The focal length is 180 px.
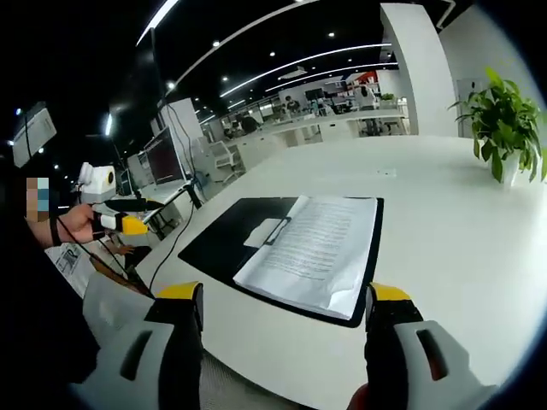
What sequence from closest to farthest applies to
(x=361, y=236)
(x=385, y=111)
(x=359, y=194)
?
(x=361, y=236)
(x=359, y=194)
(x=385, y=111)

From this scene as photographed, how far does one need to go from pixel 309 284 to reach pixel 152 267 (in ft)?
1.574

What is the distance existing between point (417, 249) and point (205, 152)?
3940 mm

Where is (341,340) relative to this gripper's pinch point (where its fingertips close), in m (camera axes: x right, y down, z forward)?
(0.073, 0.103, 0.047)

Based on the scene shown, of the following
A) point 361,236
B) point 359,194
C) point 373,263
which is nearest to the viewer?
point 373,263

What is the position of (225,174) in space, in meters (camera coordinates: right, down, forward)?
(-1.108, -0.695, 3.485)

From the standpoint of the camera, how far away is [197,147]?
3570 mm

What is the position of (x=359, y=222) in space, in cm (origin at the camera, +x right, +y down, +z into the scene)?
(16.2, 2.8, 34.5)

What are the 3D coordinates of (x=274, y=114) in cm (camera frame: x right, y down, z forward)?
(-16.3, -283.6, 491.6)

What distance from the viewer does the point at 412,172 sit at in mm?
455

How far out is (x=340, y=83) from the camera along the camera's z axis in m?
3.889

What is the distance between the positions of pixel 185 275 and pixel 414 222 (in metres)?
0.520

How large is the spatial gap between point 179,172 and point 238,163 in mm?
2864

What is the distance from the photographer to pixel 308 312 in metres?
0.225

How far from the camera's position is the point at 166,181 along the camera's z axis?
2.328 feet

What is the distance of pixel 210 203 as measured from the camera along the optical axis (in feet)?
2.423

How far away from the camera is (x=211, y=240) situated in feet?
1.551

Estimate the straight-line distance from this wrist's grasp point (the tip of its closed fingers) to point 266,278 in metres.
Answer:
0.177

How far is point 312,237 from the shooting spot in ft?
1.146

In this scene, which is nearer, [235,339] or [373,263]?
[235,339]

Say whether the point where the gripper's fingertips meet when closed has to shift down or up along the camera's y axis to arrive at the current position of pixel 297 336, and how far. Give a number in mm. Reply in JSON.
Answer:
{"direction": "down", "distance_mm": 108}

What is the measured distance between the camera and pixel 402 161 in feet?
1.780

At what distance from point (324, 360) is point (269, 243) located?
0.260 metres

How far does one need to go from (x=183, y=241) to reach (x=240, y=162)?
9.976ft

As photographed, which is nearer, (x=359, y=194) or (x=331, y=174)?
(x=359, y=194)

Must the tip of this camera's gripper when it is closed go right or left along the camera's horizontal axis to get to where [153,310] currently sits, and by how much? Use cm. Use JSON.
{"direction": "left", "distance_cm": 9.3}

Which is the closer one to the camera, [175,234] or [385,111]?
[175,234]
